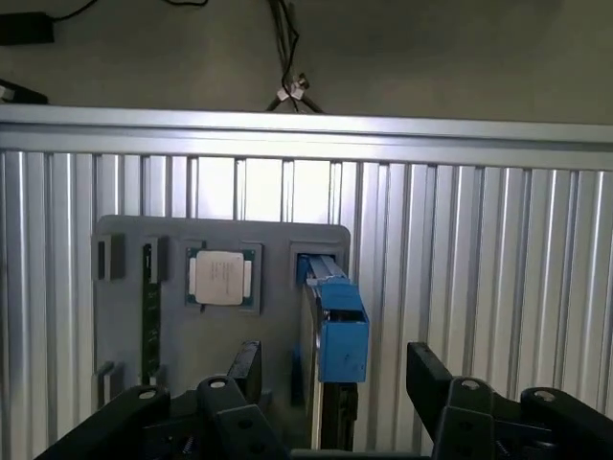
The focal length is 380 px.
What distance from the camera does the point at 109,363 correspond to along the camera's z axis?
0.307m

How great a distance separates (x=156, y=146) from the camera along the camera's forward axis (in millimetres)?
307

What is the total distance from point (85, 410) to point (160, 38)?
3.568ft

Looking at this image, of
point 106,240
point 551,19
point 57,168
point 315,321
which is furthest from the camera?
point 551,19

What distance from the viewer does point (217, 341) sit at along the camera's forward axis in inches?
12.29

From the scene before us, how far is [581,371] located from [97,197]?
1.437 feet

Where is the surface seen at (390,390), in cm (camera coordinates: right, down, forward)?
(7.2, 13.4, 32.2)

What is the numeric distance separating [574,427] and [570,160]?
11.74 inches

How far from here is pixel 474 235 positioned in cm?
31.5

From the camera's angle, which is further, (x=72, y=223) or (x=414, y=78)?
(x=414, y=78)

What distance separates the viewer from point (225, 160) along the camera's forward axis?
309 millimetres

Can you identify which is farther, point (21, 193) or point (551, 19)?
point (551, 19)

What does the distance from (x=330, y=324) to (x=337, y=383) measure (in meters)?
0.029

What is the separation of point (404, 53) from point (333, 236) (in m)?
0.998

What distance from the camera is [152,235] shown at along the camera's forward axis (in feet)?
0.978

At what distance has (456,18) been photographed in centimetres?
110.3

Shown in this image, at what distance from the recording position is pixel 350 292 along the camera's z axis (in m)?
0.156

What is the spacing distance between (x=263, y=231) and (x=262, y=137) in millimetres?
77

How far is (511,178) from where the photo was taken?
0.312 m

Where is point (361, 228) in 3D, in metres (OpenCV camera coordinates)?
(0.046, -0.005, 0.313)

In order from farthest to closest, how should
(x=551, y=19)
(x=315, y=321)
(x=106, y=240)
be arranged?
(x=551, y=19) > (x=106, y=240) > (x=315, y=321)

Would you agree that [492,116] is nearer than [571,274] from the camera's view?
No

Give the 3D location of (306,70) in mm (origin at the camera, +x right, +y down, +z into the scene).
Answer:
(3, -482, 1105)
